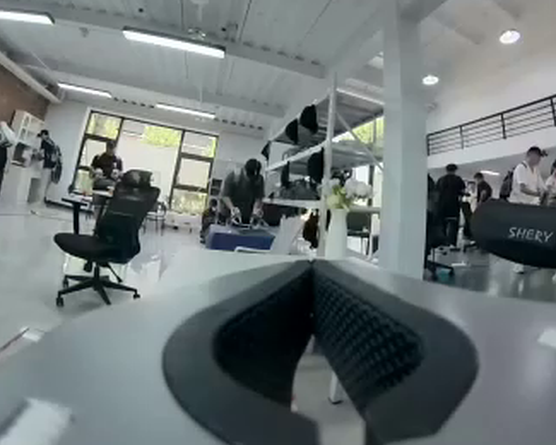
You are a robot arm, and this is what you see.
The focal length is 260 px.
Seen from the camera, point (x=260, y=259) lies at a depth of 3.8 feet.
The estimated depth of point (x=416, y=240) from the camera is 5.7 feet.
Between point (x=211, y=137) and point (x=332, y=225), the distance is 14.9 feet.
The distance from the camera to point (x=98, y=249) is 6.4 feet.
